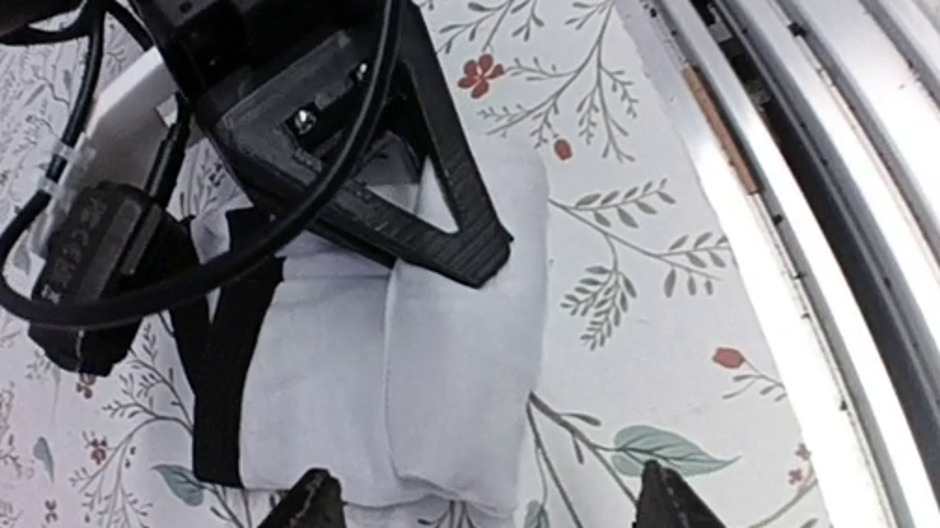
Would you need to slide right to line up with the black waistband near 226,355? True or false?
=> false
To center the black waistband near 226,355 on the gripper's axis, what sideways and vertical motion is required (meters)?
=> left by 0.096 and down by 0.062
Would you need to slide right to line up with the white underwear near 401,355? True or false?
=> false
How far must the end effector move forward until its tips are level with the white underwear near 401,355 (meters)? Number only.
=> 0.064
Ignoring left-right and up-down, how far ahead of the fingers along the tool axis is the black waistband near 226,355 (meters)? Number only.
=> 0.100
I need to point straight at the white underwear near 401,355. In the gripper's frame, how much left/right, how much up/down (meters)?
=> left by 0.024 and down by 0.025
